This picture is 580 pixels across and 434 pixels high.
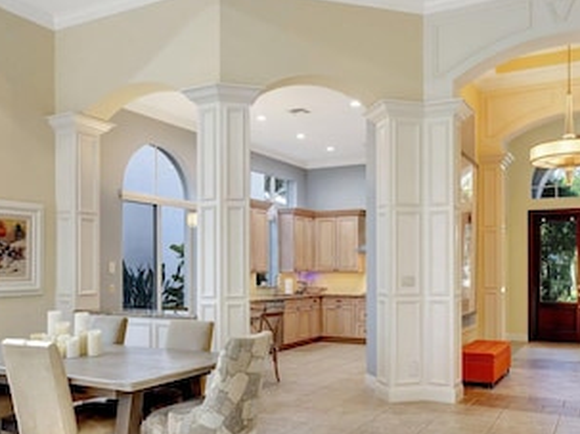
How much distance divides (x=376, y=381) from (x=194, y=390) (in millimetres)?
2466

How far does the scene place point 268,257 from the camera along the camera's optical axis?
1038 cm

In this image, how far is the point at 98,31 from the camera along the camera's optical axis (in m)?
6.16

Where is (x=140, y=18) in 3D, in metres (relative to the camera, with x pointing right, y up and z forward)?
(-1.47, 1.95, 5.89)

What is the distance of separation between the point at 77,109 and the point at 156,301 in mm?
3061

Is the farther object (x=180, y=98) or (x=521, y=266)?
(x=521, y=266)

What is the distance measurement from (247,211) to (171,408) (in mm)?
2299

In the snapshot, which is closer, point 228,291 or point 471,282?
point 228,291

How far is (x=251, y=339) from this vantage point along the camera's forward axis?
10.4 feet

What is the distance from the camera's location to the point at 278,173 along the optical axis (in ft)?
35.4

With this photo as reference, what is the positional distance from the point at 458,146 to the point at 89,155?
3909 millimetres

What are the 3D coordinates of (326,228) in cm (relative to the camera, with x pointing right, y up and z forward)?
(71, -25, 1077)

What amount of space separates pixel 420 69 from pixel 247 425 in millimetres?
3923

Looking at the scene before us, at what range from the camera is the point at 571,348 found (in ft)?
29.6

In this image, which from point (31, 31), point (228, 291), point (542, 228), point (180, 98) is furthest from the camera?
point (542, 228)

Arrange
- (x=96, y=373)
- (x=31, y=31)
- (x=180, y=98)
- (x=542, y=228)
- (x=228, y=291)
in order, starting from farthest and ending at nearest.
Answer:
(x=542, y=228) > (x=180, y=98) > (x=31, y=31) > (x=228, y=291) > (x=96, y=373)

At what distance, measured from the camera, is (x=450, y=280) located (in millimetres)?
5407

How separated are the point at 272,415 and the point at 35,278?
114 inches

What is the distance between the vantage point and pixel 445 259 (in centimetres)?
543

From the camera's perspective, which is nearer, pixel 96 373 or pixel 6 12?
pixel 96 373

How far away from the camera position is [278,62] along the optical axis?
5.44m

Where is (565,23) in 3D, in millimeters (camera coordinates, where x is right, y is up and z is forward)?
(2469, 1707, 5131)

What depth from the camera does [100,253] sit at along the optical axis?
7090mm
